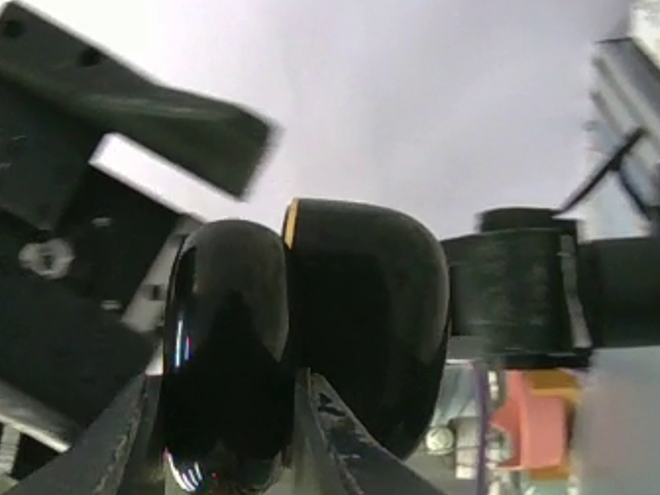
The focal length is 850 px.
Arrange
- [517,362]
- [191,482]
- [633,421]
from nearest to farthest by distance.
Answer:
[191,482] → [517,362] → [633,421]

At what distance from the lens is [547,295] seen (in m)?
0.459

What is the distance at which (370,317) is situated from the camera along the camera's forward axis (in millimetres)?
147

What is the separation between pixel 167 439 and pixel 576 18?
2.230 ft

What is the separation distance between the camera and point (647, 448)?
2.127 feet

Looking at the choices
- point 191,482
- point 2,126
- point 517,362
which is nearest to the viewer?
point 191,482

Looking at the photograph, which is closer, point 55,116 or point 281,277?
point 281,277

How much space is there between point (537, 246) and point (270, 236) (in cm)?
34.5

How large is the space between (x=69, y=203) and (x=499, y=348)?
26.7 centimetres

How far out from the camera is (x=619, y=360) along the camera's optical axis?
71.6 cm

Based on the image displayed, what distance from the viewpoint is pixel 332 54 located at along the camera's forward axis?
29.77 inches

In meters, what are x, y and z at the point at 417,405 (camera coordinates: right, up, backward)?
(0.015, -0.028, -0.153)

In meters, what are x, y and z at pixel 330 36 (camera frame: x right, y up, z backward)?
(-0.002, 0.182, -0.750)

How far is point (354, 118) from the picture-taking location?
78.7cm

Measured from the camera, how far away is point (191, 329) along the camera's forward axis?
131 mm

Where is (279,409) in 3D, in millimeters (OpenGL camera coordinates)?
(-8, -26, -134)

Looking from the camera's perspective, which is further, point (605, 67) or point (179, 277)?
point (605, 67)

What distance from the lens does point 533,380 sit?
0.889 m

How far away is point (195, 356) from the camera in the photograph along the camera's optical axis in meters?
0.131

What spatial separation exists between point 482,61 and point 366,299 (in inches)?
25.41

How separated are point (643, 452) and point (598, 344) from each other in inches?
8.69

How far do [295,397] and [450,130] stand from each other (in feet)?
2.237

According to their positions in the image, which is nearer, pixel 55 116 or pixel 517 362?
pixel 55 116
